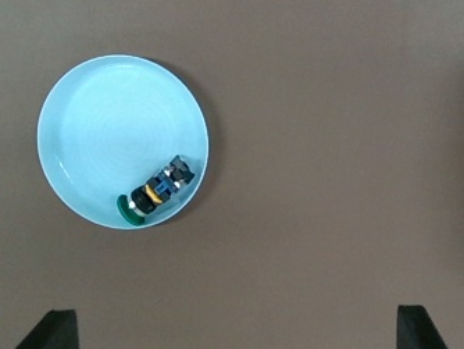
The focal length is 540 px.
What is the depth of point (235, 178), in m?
0.573
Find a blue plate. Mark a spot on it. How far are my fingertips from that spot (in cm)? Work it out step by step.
Where the fingertips would meet: pixel (241, 316), depth ≈ 16.4 cm
Blue plate: pixel (118, 117), depth ≈ 57.6 cm
Ahead = object depth − fingertip depth = 57.6 − 16.4 = 41.2 cm
Right of the fingertips ≈ -15.7 cm
Down from the fingertips ≈ -5.8 cm
Distance = √(ahead² + right² + down²) = √(41.2² + (-15.7)² + (-5.8)²) = 44.5 cm
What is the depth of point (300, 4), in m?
0.545
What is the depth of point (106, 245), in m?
0.596
